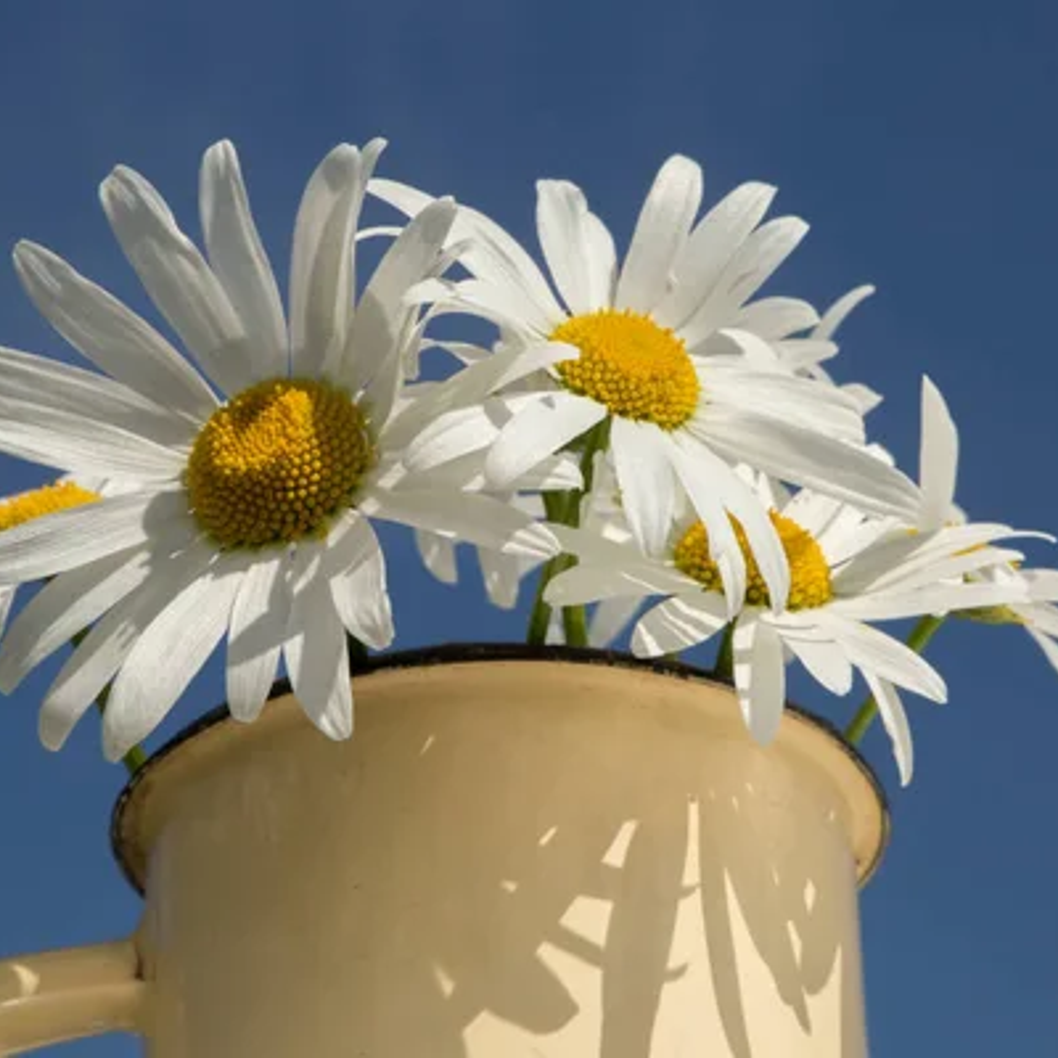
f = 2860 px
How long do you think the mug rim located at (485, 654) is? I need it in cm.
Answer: About 7.4 centimeters, I think.
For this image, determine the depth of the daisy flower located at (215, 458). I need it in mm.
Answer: 306 millimeters or so.
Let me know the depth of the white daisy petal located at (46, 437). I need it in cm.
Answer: Roughly 31.4 centimeters from the viewpoint.
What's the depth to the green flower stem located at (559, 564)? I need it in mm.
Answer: I'd say 327 millimeters.
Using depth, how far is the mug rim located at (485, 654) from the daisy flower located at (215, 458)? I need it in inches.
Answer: Just about 1.4 inches.
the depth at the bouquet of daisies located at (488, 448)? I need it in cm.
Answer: Looks like 29.1 centimeters.
